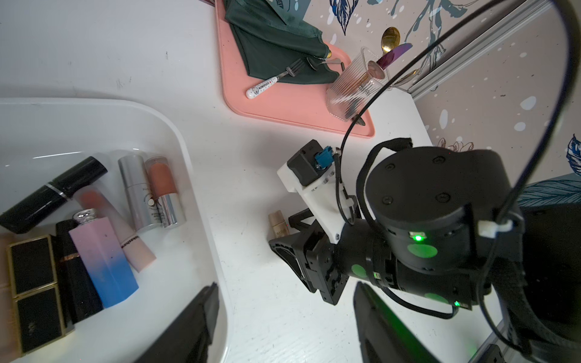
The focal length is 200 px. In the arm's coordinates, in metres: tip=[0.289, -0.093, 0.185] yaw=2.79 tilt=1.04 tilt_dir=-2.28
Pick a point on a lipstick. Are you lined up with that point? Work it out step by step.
Lipstick: at (278, 225)
Going straight down, the gripper lands at: (208, 290)
Offset right in the image ≈ 0.078 m
Offset up in the image ≈ 0.075 m
Image right, in the arm's axes = (cos(yaw), sin(yaw)) = (cos(2.79), sin(2.79)) = (-0.939, 0.344)
Image up, in the arm's axes = (-sin(yaw), cos(yaw)) = (-0.344, -0.939)
Move = offset right × image right + offset up × image up = 0.078 × (-0.939, 0.344) + 0.075 × (-0.344, -0.939) = (-0.099, -0.044) m
Target = tip + move = (0.289, -0.093) + (-0.099, -0.044) = (0.190, -0.137) m
Distance to move = √((-0.099)² + (-0.044)²) = 0.108 m
Lined up (within 0.02 m)? 0.108 ≥ 0.02, so no
